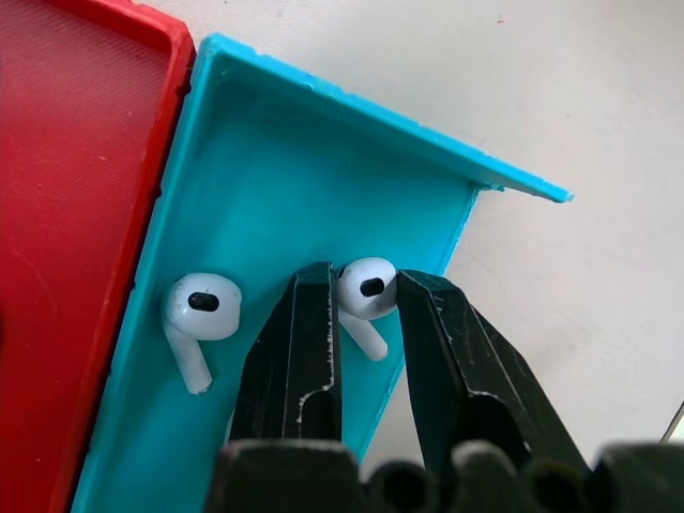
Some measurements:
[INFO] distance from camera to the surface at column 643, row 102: 11.9 cm
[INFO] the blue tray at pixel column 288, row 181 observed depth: 9.5 cm
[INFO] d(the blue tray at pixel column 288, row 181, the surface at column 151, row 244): 3.6 cm
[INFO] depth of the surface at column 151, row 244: 6.8 cm
